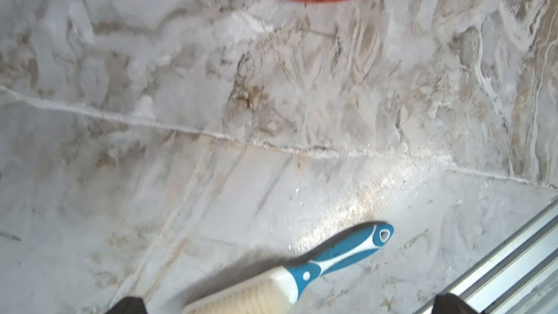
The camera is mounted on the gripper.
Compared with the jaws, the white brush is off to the left.
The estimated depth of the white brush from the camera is 22.6 centimeters.
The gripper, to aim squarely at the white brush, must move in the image down.
